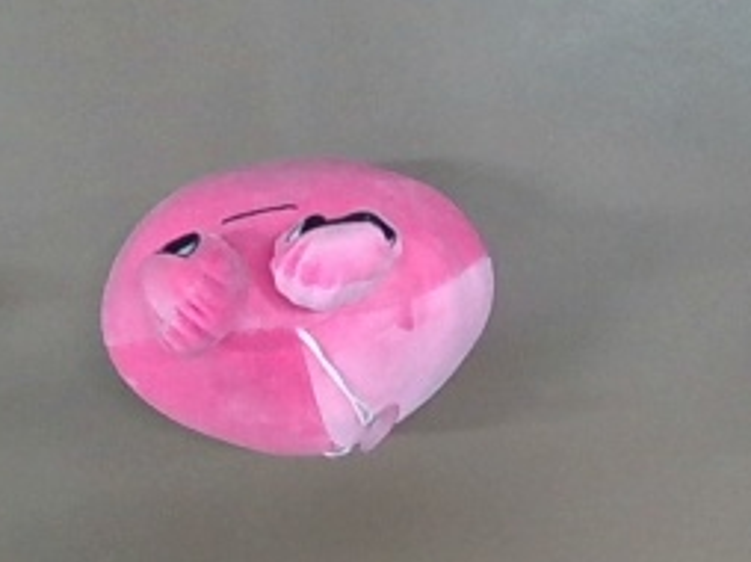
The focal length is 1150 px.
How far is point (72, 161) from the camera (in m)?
0.634
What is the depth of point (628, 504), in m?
0.660
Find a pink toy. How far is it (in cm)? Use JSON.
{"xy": [294, 300], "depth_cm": 46.0}
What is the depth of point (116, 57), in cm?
62.4
